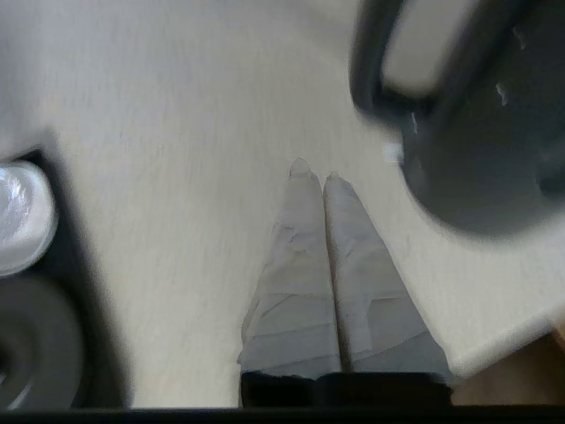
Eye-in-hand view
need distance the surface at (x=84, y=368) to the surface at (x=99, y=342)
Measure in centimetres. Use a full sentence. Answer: distance from the surface at (x=84, y=368) to the surface at (x=99, y=342) is roughly 1.9 centimetres
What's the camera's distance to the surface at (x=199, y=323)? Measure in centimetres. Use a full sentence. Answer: The depth of the surface at (x=199, y=323) is 27.5 centimetres.
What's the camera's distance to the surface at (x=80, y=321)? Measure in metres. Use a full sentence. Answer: From the lens, the surface at (x=80, y=321) is about 0.279 metres away.
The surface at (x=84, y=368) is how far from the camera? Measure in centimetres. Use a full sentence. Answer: The surface at (x=84, y=368) is at a depth of 26.5 centimetres.
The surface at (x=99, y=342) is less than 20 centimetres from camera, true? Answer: No.
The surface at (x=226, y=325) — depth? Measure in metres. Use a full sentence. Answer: The range from the camera to the surface at (x=226, y=325) is 0.274 metres.
